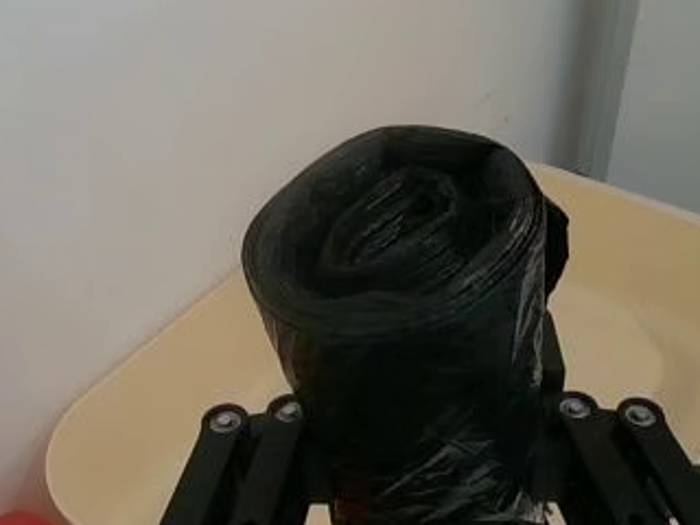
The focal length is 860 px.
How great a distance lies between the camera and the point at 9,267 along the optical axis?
1.186 ft

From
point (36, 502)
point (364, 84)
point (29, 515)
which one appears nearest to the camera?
point (29, 515)

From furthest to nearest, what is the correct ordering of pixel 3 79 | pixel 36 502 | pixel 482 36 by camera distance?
pixel 482 36 > pixel 36 502 > pixel 3 79

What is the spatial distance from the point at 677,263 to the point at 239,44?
11.67 inches

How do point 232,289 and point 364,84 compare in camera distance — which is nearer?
point 232,289

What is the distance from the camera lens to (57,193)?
14.64 inches

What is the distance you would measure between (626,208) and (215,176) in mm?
256

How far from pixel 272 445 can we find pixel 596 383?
1.320ft

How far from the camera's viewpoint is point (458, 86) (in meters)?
0.676

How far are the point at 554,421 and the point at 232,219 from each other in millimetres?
349

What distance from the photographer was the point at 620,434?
0.151 meters

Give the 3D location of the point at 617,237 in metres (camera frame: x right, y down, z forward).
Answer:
(0.173, -0.016, 0.547)

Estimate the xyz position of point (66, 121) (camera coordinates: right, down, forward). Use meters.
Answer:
(-0.117, -0.058, 0.362)

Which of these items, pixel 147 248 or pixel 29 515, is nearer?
pixel 29 515

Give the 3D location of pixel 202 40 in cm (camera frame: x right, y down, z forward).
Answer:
(-7.0, -10.6, 41.7)

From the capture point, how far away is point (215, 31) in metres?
0.422

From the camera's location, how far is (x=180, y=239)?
452 millimetres

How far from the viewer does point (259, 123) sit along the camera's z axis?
47.9 cm

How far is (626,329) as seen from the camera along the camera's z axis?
0.550 metres

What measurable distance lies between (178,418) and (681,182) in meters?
0.565

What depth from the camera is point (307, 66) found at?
49.8cm

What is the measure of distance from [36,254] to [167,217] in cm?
8.0

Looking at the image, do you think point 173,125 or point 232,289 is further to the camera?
point 232,289
